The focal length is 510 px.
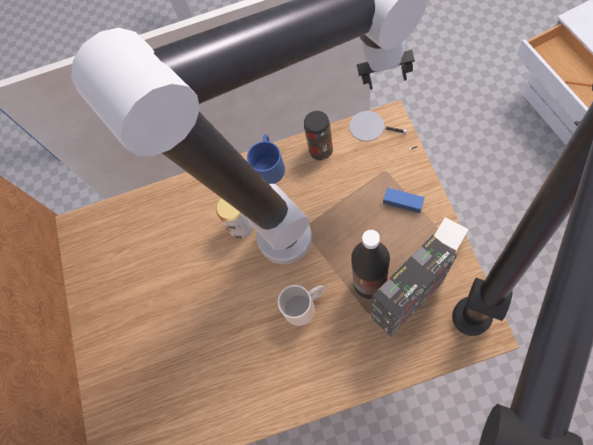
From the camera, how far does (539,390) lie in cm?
41.3

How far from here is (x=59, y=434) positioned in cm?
102.3

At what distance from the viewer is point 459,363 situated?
1.070 m

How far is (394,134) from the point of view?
129.8 centimetres

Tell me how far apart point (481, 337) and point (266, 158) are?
0.675 metres

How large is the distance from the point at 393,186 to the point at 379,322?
0.346 metres

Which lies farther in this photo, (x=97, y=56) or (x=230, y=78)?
(x=230, y=78)

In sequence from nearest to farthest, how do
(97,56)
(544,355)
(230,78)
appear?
1. (544,355)
2. (97,56)
3. (230,78)

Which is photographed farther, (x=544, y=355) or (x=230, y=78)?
(x=230, y=78)

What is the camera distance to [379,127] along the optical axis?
130.7 cm

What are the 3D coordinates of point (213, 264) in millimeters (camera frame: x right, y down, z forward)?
(-199, 101, 1229)

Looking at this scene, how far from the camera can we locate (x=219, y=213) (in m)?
1.141

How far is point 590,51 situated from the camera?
174.7 centimetres

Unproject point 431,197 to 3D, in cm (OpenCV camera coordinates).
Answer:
(32.9, -6.1, 122.1)

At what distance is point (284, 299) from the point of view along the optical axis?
3.702ft

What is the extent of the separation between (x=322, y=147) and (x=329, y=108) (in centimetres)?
52.3

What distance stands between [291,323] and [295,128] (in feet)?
2.724
